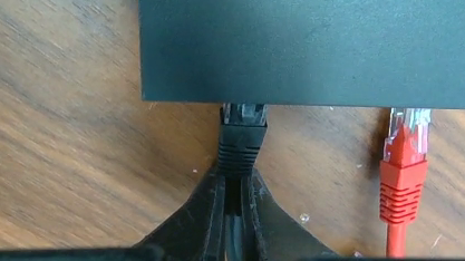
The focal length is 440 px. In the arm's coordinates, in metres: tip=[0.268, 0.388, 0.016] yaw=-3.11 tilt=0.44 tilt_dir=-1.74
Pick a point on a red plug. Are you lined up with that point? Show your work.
Red plug: at (404, 165)
Spot straight below the gripper: (232, 168)
Error right in the picture ≈ 0.053 m
Error up in the picture ≈ 0.007 m
Picture right, in the arm's axes = (cos(yaw), sin(yaw)) = (cos(-3.11), sin(-3.11)) = (-1.000, -0.032)
Picture up, in the arm's axes = (-sin(yaw), cos(yaw)) = (0.032, -1.000)
Move = error right × picture right + error up × picture up = 0.053 × (-1.000, -0.032) + 0.007 × (0.032, -1.000) = (-0.053, -0.009) m
Target = tip + move = (0.268, 0.388) + (-0.053, -0.009) = (0.215, 0.379) m
Distance to move = √((-0.053)² + (-0.009)²) = 0.054 m
Lined up (within 0.02 m)? 0.054 ≥ 0.02, so no
